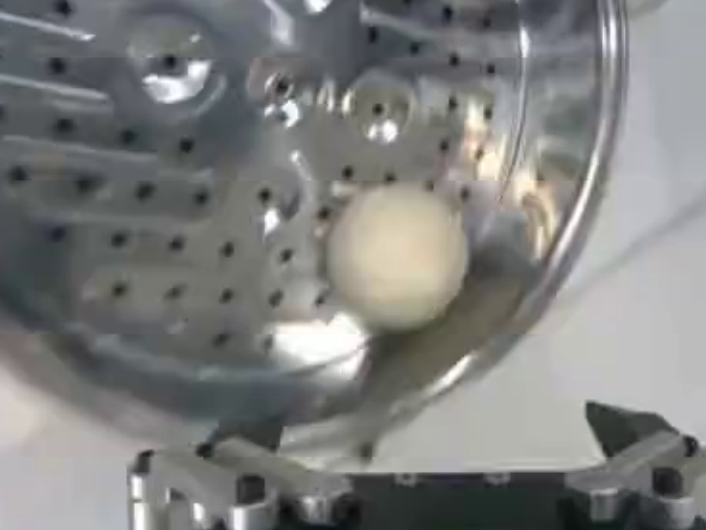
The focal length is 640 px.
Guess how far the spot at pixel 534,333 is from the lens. 58.9 cm.
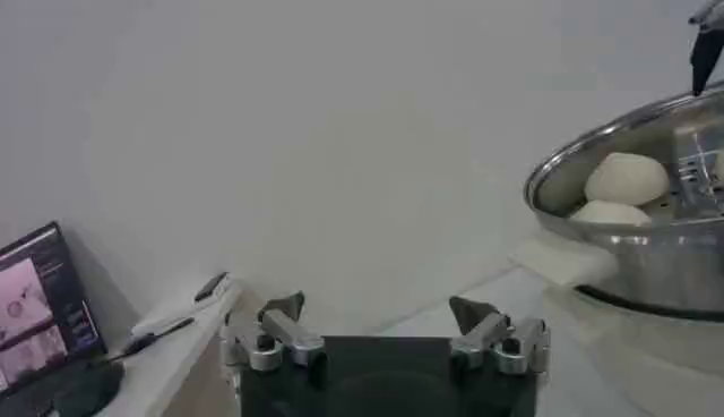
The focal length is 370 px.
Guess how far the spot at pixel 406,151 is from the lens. 63.2 cm.
